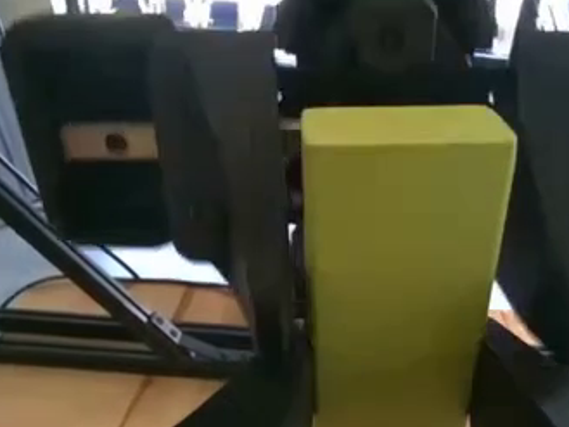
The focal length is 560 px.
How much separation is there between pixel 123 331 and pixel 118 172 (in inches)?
19.59

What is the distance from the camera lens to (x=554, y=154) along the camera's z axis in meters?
0.106

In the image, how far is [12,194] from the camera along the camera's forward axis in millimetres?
519

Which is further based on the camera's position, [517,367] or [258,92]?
[258,92]

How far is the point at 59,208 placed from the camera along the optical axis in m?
0.157

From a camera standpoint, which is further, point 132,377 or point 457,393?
point 132,377

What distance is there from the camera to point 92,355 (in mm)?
580

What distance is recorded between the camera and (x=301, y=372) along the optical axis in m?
0.087

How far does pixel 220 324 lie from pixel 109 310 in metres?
0.137

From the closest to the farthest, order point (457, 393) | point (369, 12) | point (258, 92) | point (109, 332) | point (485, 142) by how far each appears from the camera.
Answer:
point (485, 142), point (457, 393), point (258, 92), point (369, 12), point (109, 332)

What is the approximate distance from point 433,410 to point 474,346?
16 mm

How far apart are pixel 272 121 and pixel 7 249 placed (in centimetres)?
66.5

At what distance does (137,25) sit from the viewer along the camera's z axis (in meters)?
0.139

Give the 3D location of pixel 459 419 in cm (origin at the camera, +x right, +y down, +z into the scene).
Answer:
(3.2, 3.8, 9.9)

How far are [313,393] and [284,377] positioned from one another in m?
0.019

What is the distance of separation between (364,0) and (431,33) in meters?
0.020

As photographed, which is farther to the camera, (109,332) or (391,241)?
(109,332)

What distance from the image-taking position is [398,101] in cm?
14.8

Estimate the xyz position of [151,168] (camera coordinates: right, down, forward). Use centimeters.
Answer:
(-3.6, -1.2, 15.7)

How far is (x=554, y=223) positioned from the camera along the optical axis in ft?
0.303

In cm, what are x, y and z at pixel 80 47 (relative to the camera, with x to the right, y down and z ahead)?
(-4.8, -3.9, 14.0)

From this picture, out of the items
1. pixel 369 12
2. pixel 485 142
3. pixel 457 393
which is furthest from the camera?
pixel 369 12

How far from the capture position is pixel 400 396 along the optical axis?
97 mm
